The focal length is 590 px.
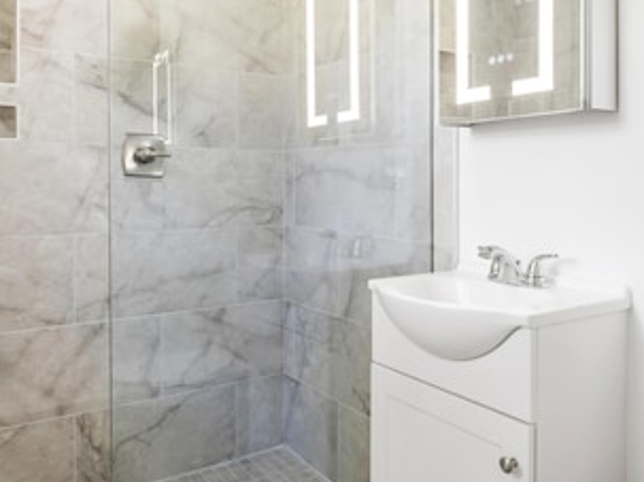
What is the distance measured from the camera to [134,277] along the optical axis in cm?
163

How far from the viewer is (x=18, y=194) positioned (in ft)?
6.66

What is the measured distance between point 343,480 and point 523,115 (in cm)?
128

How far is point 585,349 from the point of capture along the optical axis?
1324 mm

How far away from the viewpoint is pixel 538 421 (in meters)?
1.23

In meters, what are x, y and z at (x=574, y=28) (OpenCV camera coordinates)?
(0.59, -0.50, 1.37)

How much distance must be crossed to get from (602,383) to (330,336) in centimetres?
81

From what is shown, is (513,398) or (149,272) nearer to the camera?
(513,398)

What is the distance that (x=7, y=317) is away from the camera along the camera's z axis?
205 cm

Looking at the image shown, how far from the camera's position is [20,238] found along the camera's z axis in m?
2.05

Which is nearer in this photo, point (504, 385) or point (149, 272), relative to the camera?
point (504, 385)

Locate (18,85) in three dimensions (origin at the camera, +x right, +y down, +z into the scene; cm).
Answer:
(-108, -55, 199)

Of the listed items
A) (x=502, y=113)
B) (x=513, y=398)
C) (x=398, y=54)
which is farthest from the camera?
(x=398, y=54)

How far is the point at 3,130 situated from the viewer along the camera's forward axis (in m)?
2.00

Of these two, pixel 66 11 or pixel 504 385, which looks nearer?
pixel 504 385

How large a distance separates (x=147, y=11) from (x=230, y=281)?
795mm

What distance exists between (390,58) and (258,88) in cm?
47

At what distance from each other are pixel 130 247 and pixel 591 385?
117cm

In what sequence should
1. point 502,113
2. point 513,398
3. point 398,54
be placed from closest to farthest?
point 513,398 < point 502,113 < point 398,54

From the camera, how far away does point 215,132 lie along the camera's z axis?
1635mm

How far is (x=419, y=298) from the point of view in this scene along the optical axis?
149 cm

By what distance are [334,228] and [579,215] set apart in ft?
2.35

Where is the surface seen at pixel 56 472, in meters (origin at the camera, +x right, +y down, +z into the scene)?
(-0.98, 0.84, 2.20)
